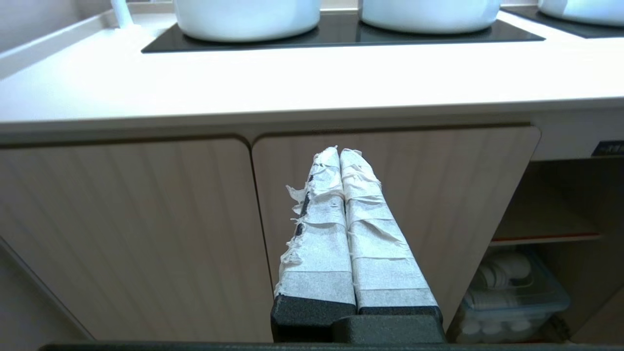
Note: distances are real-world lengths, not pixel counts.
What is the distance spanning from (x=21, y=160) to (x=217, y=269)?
0.321 meters

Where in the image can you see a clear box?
[512,287]

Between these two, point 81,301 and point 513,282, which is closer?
point 81,301

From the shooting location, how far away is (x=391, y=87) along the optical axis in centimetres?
44.7

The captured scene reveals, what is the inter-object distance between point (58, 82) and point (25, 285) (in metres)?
0.400

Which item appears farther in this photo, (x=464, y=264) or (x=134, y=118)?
(x=464, y=264)

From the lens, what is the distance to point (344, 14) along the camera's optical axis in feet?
2.694

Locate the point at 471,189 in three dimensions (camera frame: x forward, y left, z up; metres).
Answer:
(0.496, -0.251, -0.014)

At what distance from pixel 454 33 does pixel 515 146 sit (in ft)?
1.161

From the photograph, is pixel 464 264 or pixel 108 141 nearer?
pixel 108 141

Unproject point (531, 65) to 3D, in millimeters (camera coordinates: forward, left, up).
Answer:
(521, -364, 191)

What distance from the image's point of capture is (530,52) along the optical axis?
0.580 meters

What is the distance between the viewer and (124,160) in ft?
1.379

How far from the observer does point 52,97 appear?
432 mm

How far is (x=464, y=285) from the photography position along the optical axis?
2.170 feet

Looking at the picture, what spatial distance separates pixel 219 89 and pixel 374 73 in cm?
23.4

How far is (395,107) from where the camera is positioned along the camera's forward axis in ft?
1.306

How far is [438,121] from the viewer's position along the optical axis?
434mm

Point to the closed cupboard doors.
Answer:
(390, 195)
